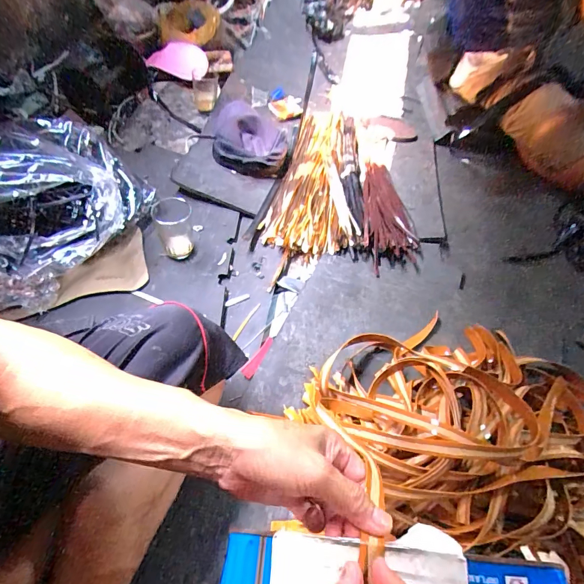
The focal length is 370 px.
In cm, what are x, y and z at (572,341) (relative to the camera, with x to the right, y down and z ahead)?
(49.1, 8.7, 64.2)

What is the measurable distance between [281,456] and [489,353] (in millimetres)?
444

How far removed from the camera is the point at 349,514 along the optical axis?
0.828 feet

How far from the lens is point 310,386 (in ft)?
1.793

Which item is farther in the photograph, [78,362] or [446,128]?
[446,128]

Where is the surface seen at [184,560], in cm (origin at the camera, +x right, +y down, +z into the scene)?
(-12.3, 30.7, 41.9)

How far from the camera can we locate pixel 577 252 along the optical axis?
28.97 inches

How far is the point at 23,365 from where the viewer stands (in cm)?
28.1

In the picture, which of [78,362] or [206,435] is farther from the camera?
[78,362]

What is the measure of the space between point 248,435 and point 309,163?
728 millimetres

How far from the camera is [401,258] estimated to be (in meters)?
0.695

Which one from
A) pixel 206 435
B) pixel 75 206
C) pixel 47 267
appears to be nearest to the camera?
pixel 206 435

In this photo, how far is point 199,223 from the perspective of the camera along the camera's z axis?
75.5 centimetres

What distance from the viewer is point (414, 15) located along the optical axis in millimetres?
1197

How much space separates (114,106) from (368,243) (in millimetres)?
769

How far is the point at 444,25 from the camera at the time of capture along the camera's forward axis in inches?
36.26

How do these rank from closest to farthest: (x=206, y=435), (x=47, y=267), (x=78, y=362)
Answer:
(x=206, y=435), (x=78, y=362), (x=47, y=267)

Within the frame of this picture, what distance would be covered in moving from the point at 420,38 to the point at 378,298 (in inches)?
35.40

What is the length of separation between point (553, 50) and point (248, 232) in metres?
0.793

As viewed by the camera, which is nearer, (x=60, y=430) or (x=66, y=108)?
(x=60, y=430)

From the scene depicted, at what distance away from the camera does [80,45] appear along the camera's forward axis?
105.1cm

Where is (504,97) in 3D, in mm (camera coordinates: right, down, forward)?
(510, -466, 881)

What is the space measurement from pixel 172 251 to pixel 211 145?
0.358 metres
